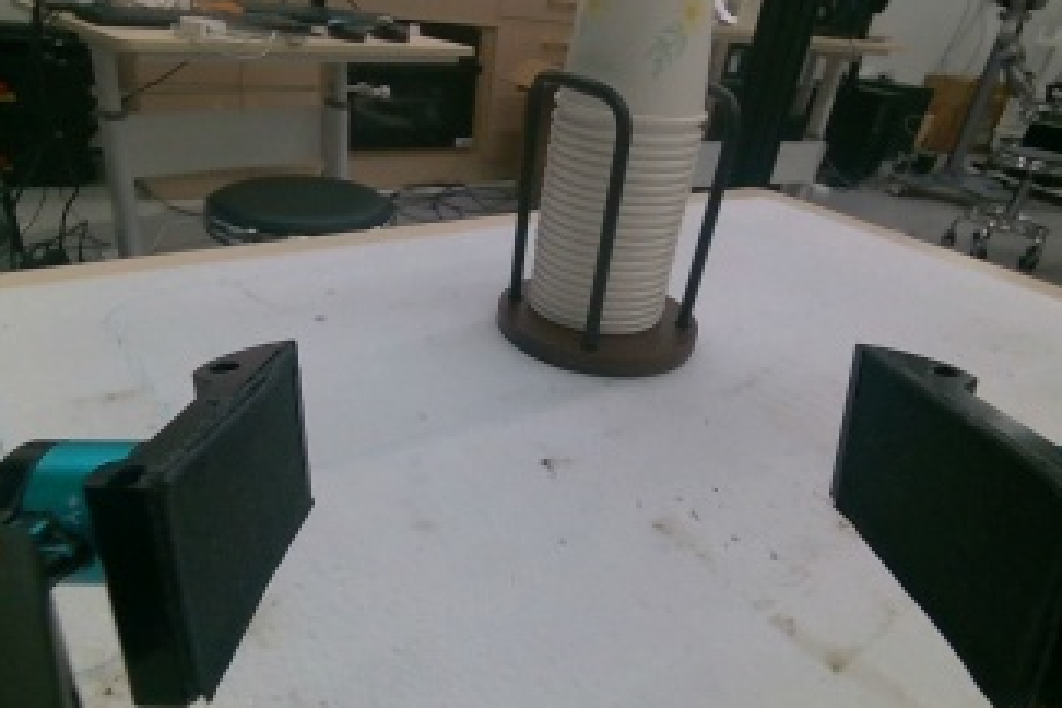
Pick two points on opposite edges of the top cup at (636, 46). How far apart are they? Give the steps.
Real span: about 6.0 cm
Edges: (571, 40), (708, 53)
Span in pixels = sqrt((708 - 571)^2 + (53 - 40)^2) = 138 px
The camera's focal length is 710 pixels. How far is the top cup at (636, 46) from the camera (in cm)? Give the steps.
Depth = focal length * real span / span in pixels = 710 * 6.0 / 138 = 30.9 cm
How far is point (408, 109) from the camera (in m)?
2.623
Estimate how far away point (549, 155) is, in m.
0.343
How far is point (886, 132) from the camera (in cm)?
341.3
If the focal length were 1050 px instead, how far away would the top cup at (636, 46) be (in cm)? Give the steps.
Depth = focal length * real span / span in pixels = 1050 * 6.0 / 138 = 45.7 cm
